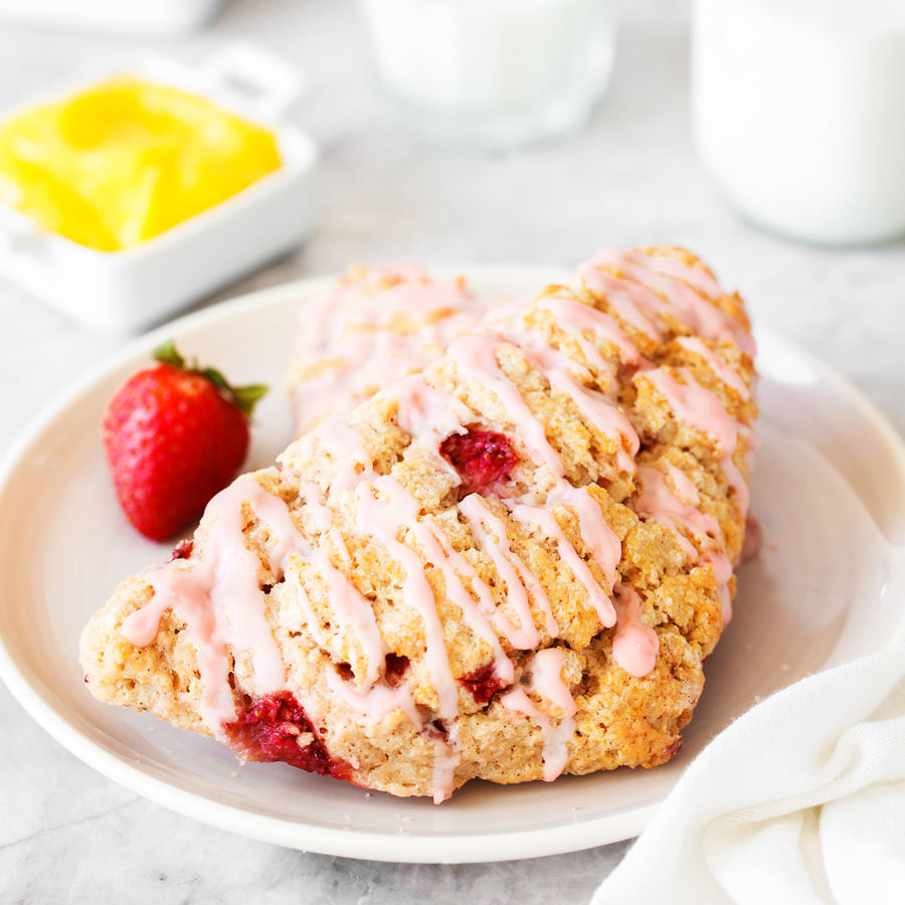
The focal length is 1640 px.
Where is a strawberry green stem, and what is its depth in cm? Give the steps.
Position in the image: (213, 377)
Endpoints: (156, 348), (256, 401)
Size in the image = √((256 - 156)² + (401 - 348)²) = 113 px
Actual size ≈ 2.3 cm
Depth = focal length · actual size / size in the image = 1640 · 2.3 / 113 = 33.4 cm
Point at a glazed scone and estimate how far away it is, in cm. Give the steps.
Position in the image: (474, 554)
Endpoints: (177, 725), (750, 393)
Size in the image = √((750 - 177)² + (725 - 393)²) = 662 px
Actual size ≈ 10.5 cm
Depth = focal length · actual size / size in the image = 1640 · 10.5 / 662 = 26.0 cm
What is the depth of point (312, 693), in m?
0.25
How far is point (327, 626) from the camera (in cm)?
25.3
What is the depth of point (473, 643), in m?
0.25
